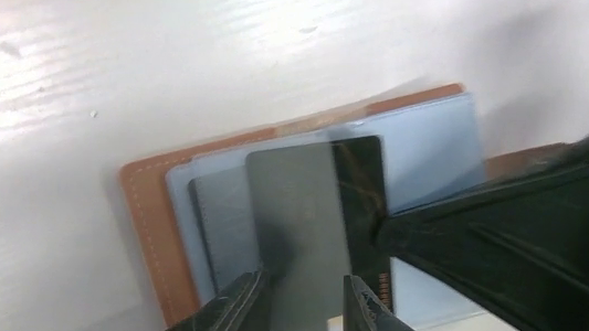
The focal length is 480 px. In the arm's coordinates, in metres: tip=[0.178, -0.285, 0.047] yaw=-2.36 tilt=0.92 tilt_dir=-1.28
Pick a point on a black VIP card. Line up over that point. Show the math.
Black VIP card: pixel (317, 182)
Spot straight below the gripper: (265, 267)
Offset right in the image ≈ 0.020 m
Offset up in the image ≈ 0.030 m
Image right, in the arm's axes = (cos(yaw), sin(yaw)) = (cos(-2.36), sin(-2.36)) = (-0.710, -0.704)
Image up, in the arm's axes = (-sin(yaw), cos(yaw)) = (0.704, -0.710)
Move = offset right × image right + offset up × image up = 0.020 × (-0.710, -0.704) + 0.030 × (0.704, -0.710) = (0.007, -0.035) m
Goal = tip + move = (0.178, -0.285) + (0.007, -0.035) = (0.185, -0.320) m
Distance to move = √(0.007² + (-0.035)²) = 0.036 m
Lined up already (within 0.02 m)? 0.036 ≥ 0.02, so no
